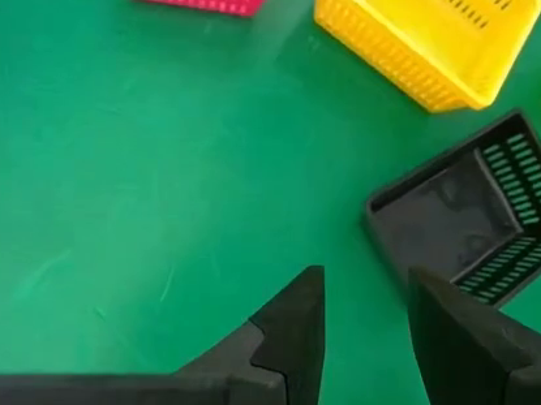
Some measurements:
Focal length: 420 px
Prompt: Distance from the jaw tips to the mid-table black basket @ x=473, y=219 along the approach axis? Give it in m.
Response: 0.239 meters

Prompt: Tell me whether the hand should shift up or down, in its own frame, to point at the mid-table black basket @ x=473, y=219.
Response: down

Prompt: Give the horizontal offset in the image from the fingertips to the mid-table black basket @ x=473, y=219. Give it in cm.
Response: 11.3 centimeters to the right

